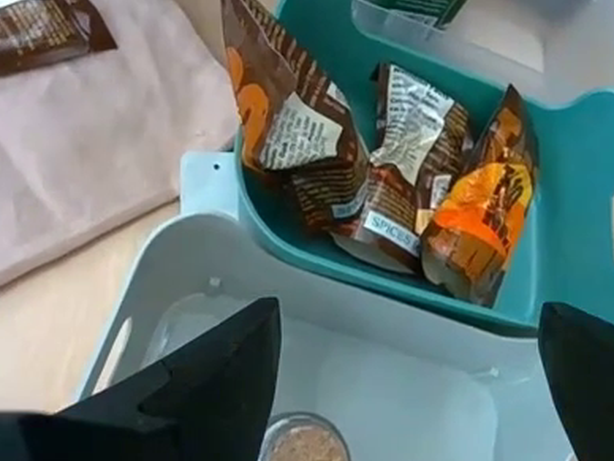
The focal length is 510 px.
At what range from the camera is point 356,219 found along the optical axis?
247 mm

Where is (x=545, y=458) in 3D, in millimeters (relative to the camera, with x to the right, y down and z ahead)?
(106, 101, 217)

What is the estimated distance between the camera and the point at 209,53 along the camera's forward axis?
29.6 cm

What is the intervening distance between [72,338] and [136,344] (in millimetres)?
27

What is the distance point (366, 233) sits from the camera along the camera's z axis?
24.7cm

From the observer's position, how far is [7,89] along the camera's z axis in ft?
0.847

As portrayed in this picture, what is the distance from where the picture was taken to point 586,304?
0.257 meters

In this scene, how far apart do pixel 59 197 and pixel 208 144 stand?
2.89 inches

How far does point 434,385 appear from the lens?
0.854ft

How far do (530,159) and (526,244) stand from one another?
54 mm

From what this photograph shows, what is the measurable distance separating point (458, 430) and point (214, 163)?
7.24 inches

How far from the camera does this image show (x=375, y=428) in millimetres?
246

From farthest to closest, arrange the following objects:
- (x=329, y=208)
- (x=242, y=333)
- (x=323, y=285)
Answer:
(x=329, y=208)
(x=323, y=285)
(x=242, y=333)

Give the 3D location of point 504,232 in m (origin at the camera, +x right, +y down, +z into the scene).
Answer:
(0.106, 0.001, 0.266)

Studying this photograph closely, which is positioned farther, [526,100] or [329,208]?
[526,100]

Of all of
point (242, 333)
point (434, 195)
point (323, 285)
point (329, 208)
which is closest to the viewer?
point (242, 333)

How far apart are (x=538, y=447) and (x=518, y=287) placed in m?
0.099

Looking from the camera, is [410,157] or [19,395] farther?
[410,157]

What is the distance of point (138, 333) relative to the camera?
0.230 m

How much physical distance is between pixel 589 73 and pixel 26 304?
0.380 metres

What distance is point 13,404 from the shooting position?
0.704ft

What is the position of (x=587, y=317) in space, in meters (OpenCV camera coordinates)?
(0.052, 0.016, 0.090)

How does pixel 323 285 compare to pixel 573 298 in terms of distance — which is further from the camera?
pixel 573 298
